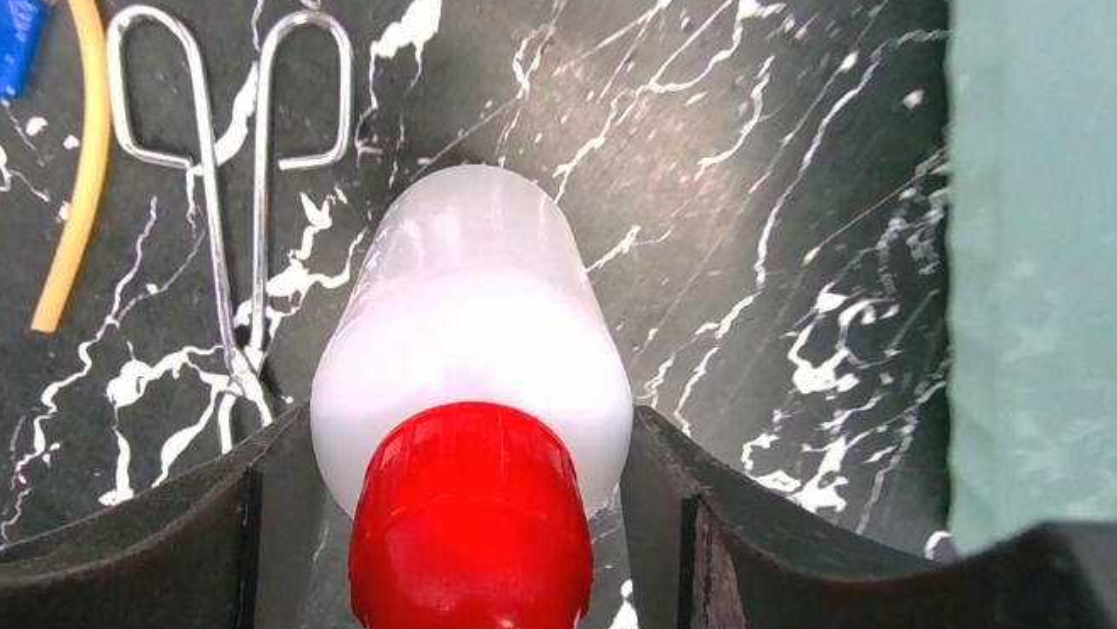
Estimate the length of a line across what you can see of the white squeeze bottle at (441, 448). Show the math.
True size: about 5.1 cm
Opposite edges: (317, 457), (628, 435)
Size in the image = sqrt((628 - 317)^2 + (457 - 435)^2) = 312 px
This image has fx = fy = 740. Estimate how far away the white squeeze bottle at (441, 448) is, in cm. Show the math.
Depth = focal length * true size / size in the image = 740 * 5.1 / 312 = 12.1 cm
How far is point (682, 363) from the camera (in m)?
0.274
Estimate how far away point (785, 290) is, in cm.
26.7
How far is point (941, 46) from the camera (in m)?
0.243
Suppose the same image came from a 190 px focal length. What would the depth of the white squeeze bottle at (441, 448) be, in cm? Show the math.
Depth = focal length * true size / size in the image = 190 * 5.1 / 312 = 3.1 cm
